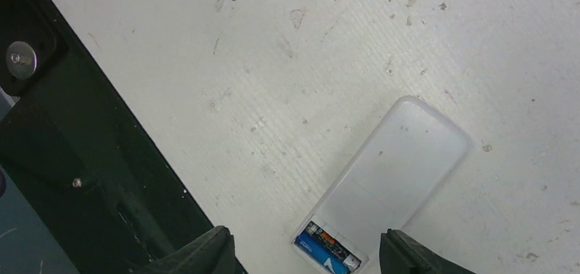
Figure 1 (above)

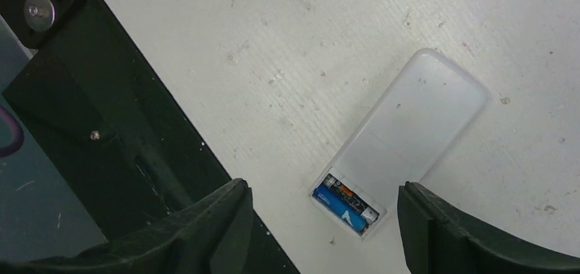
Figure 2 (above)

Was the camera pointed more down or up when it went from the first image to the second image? down
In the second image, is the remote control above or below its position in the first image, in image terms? above
